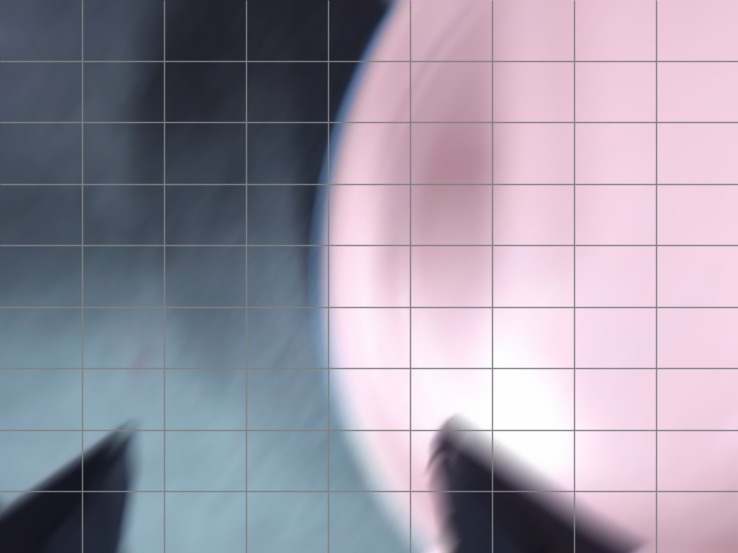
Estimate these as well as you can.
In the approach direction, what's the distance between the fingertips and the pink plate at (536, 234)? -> 73mm
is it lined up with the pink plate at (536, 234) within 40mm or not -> no
